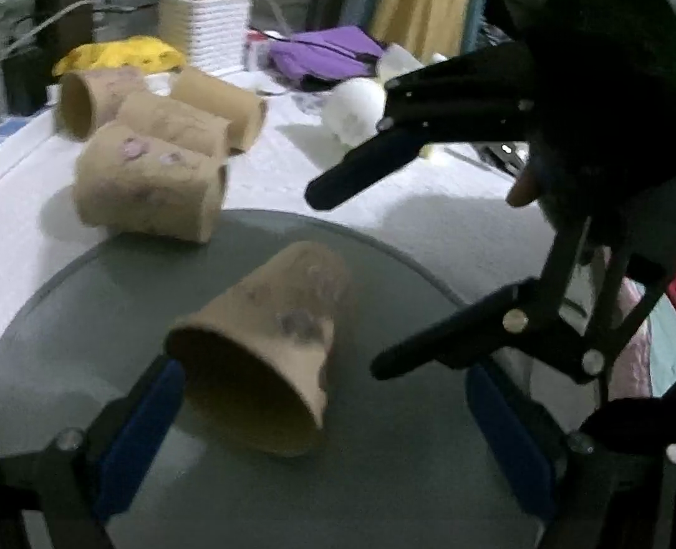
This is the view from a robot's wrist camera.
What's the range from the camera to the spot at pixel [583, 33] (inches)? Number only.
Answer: 3
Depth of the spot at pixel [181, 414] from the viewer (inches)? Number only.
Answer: 6
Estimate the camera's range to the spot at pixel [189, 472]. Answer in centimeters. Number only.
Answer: 14
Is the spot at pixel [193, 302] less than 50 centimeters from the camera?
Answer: yes
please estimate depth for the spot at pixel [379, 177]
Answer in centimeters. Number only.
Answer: 16
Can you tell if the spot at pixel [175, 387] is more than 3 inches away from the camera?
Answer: yes
